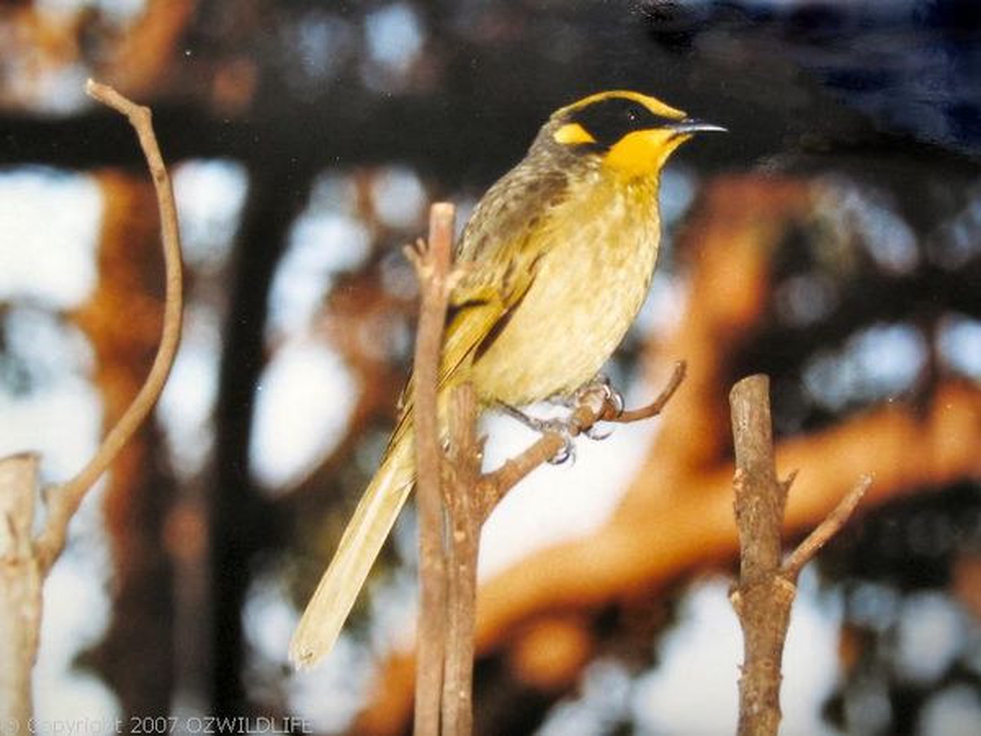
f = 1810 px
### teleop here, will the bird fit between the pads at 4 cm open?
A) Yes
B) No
B

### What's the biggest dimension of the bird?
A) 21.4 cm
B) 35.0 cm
A

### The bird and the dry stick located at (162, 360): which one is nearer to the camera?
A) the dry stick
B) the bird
A

